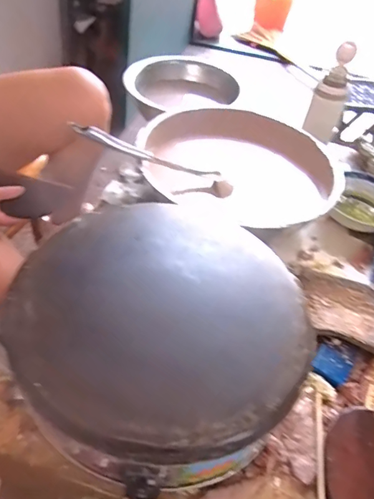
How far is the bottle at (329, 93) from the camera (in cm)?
100.7
